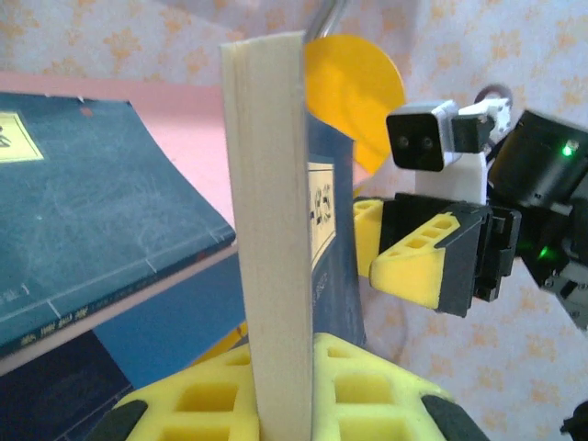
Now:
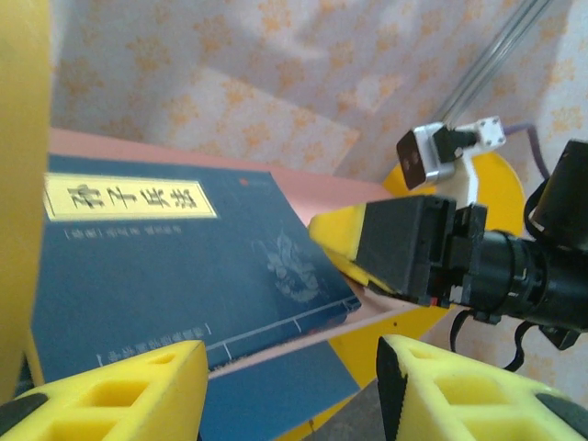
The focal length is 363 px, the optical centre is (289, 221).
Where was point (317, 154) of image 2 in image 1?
[201, 63]
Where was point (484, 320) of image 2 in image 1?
moved
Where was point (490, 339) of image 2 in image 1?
hidden
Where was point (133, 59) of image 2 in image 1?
out of view
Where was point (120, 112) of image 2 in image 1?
out of view
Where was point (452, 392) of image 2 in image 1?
on the gripper
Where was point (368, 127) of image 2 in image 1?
[253, 26]
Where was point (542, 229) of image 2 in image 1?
moved
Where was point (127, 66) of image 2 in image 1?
out of view
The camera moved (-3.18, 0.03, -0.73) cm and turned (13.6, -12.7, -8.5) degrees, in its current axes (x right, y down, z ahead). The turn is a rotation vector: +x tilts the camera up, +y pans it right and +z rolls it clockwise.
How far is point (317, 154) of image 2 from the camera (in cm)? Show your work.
Match in image 1: (201, 63)
Lens distortion: small
Without the rotation = (201, 63) rotated by (-13.6, 12.7, 8.5) degrees = (302, 155)
Disparity in x = 302 − 317 = -15 px
Pixels from centre = 302 − 289 = 13 px
Depth = (focal length × move right − pixels from centre × move ahead) ÷ disparity = (363 × (-3.18) − 13 × (-0.73)) ÷ (-15) = (-1154.34 − (-9.49)) ÷ (-15) = -1144.85 ÷ (-15) = 76.3 cm
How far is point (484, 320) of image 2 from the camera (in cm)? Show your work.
Match in image 1: it moved, so can't triangulate
Depth by eye ≈ 24.7 cm
